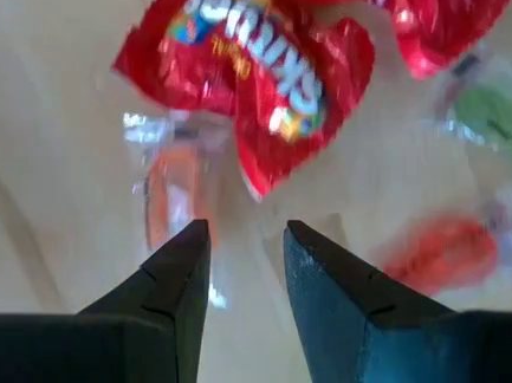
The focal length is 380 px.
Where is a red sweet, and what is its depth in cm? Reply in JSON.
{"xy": [227, 53], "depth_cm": 12.0}
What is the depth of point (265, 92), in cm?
11.9
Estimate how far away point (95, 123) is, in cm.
14.5
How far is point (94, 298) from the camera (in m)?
0.155
